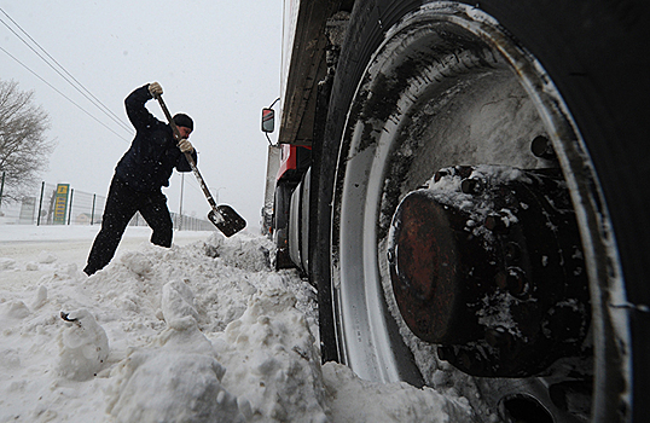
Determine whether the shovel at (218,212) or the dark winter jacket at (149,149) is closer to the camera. The dark winter jacket, it seems.
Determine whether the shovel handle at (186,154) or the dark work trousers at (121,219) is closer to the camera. The dark work trousers, it seems.
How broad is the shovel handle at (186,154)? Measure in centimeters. Something like 4.3 centimeters.
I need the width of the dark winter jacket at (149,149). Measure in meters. Best guess: 0.556 meters.
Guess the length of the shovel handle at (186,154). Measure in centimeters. It's 112.6 centimeters long.
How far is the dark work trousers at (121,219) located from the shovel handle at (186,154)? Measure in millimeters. It's about 852 millimeters.
